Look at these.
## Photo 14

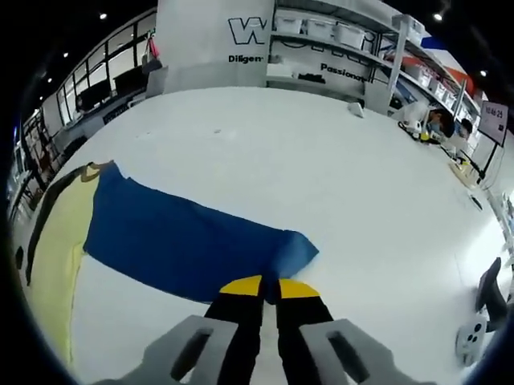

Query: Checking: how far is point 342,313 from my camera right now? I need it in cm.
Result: Its depth is about 11.4 centimeters.
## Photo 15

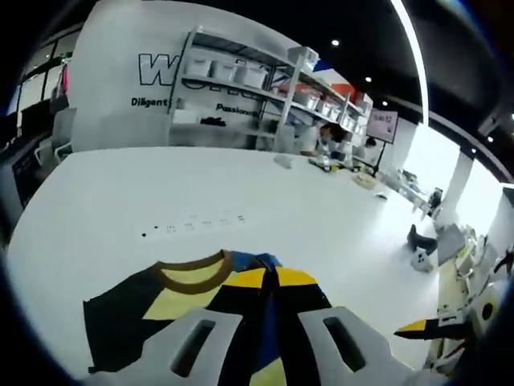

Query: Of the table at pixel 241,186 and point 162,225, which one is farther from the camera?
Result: The table at pixel 241,186, by depth.
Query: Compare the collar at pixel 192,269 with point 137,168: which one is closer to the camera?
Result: The collar at pixel 192,269 is the nearer one.
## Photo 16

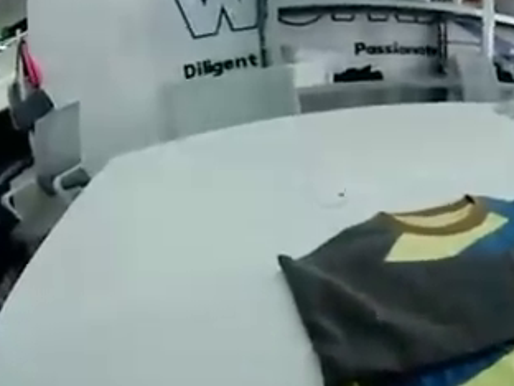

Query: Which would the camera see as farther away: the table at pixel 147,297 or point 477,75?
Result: It's point 477,75.
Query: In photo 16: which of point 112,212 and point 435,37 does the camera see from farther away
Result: Point 435,37, by depth.
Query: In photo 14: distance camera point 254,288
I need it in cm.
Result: 8.7 centimeters from the camera.
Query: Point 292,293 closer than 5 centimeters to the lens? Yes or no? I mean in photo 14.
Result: no
